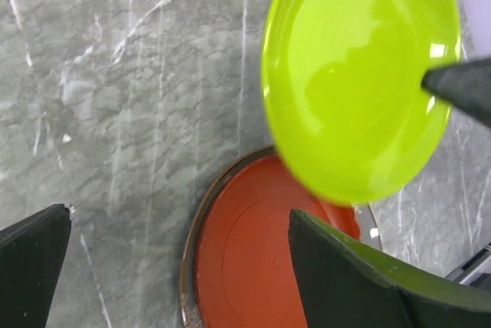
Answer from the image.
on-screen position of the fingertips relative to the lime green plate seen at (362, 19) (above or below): below
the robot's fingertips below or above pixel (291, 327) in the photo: above
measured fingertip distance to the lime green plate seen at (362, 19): 16.5 cm
